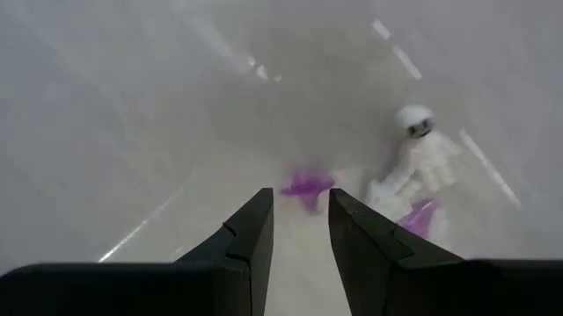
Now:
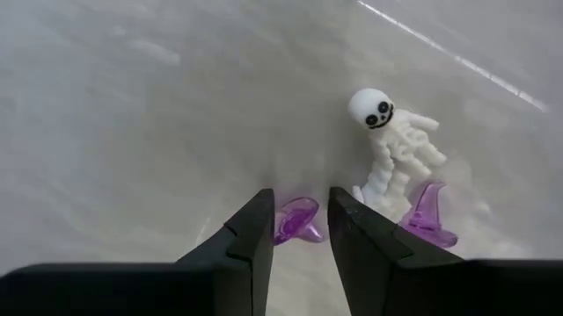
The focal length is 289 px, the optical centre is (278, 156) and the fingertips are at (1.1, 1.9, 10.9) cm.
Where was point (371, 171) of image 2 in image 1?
[391, 173]
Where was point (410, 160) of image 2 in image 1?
[427, 173]
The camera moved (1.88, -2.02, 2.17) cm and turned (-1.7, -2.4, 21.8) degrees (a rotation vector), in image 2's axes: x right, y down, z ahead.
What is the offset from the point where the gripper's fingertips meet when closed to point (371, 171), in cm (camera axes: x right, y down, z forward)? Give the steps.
Same point in image 1: (391, 173)
Lens distortion: small
Corrected for the turn = (391, 173) rotated by (1.7, 2.4, -21.8) degrees = (402, 119)
Parallax in y = 119 - 171 = -52 px
Pixels from centre = 119 - 156 = -37 px
Depth = (focal length × move down - pixels from centre × move ahead) / parallax = (289 × (-2.02) - (-37) × 2.17) / (-52) = (-583.78 - (-80.29)) / (-52) = -503.49 / (-52) = 9.7 cm
Right of the camera = (x - centre x) × depth / focal length = (371 - 278) × 9.7 / 289 = 3.1 cm
Down from the camera = (y - centre y) × depth / focal length = (171 - 156) × 9.7 / 289 = 0.5 cm
From the fingertips = (right, down, depth) - fingertips = (3.1, 0.5, 9.7) - (1.1, 1.9, 10.9) = (2.0, -1.4, -1.2) cm
Between the fingers? maybe
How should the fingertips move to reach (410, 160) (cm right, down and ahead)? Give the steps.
Same point in image 1: (427, 173)
Lens distortion: small
Corrected for the turn = (427, 173) rotated by (1.7, 2.4, -21.8) degrees = (437, 105)
Parallax in y = 105 - 160 = -55 px
Pixels from centre = 105 - 156 = -51 px
Depth = (focal length × move down - pixels from centre × move ahead) / parallax = (289 × (-2.02) - (-51) × 2.17) / (-55) = (-583.78 - (-110.67)) / (-55) = -473.11 / (-55) = 8.6 cm
Right of the camera = (x - centre x) × depth / focal length = (410 - 278) × 8.6 / 289 = 3.9 cm
Down from the camera = (y - centre y) × depth / focal length = (160 - 156) × 8.6 / 289 = 0.1 cm
From the fingertips = (right, down, depth) - fingertips = (3.9, 0.1, 8.6) - (1.1, 1.9, 10.9) = (2.8, -1.8, -2.3) cm
Between the fingers? no
